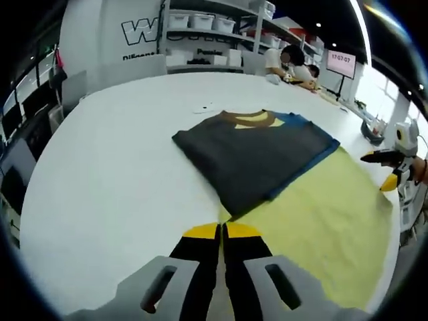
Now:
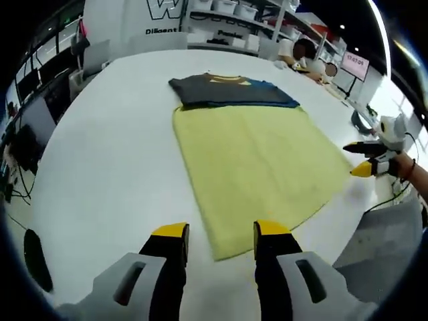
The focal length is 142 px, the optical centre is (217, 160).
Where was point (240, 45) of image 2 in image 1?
[222, 63]
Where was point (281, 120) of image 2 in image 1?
[332, 189]
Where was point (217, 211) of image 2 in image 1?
out of view
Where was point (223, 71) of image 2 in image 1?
[222, 103]
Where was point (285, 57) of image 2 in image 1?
[274, 69]
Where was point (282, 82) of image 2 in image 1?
[292, 106]
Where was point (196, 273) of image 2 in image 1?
out of view
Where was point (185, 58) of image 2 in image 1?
[166, 88]
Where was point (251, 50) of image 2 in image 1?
[234, 66]
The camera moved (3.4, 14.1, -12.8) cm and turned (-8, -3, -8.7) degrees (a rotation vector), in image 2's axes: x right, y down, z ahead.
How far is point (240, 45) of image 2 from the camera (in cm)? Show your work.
Match in image 1: (222, 63)
Lens distortion: too large to triangulate
Depth: about 176.9 cm
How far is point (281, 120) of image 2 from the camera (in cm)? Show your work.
Match in image 1: (332, 189)
Lens distortion: too large to triangulate
Depth: about 28.7 cm
